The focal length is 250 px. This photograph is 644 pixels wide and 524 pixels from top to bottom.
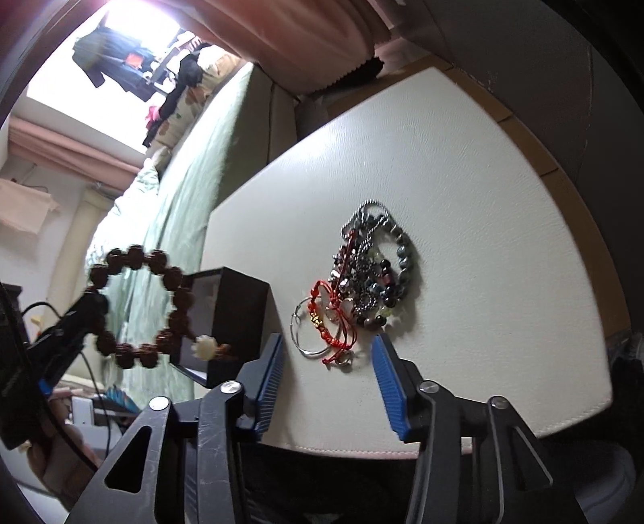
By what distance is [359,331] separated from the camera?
6.85 inches

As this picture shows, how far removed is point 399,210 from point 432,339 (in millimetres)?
99

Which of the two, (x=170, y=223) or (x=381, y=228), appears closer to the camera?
(x=381, y=228)

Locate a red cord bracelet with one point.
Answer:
(322, 319)

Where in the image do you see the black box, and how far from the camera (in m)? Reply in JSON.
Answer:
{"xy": [238, 298], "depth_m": 0.220}

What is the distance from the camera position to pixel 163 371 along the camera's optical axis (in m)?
0.39

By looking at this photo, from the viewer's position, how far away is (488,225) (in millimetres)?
133

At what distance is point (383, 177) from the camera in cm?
19.9

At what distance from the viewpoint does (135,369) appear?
0.55 m

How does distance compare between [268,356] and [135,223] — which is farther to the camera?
[135,223]

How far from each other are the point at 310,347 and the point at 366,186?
0.14 meters

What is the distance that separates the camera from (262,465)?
0.30 m

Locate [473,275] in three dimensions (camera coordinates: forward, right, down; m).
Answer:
(0.134, 0.091, -0.001)

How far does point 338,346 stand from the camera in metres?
0.18

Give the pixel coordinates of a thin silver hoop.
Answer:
[298,335]

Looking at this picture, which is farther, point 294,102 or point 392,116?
point 294,102

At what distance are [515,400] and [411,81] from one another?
12.38 inches

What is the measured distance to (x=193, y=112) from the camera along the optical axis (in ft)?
4.15

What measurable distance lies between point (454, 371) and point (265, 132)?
2.893 ft

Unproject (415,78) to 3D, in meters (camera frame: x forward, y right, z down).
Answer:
(0.203, 0.103, -0.228)
